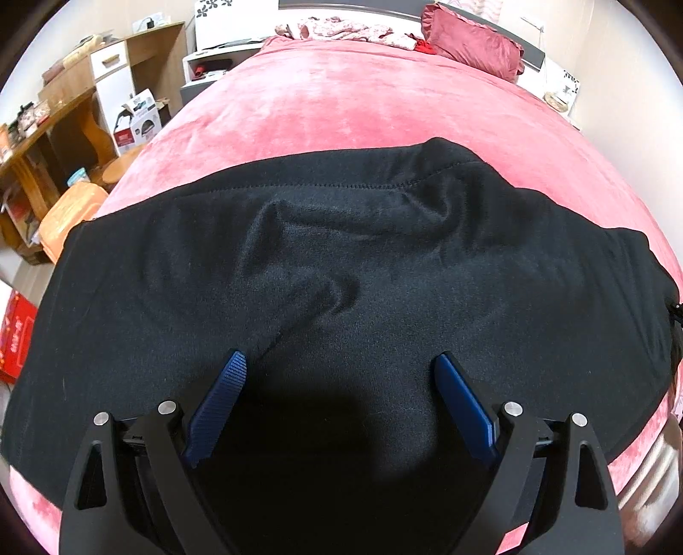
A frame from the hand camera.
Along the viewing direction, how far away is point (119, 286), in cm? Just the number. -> 11.3
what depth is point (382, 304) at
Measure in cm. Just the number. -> 12.0
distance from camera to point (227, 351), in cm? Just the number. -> 10.7
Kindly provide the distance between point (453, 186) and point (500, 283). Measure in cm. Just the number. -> 6.3
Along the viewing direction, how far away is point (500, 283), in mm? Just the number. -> 126
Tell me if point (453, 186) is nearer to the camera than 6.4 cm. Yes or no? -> No
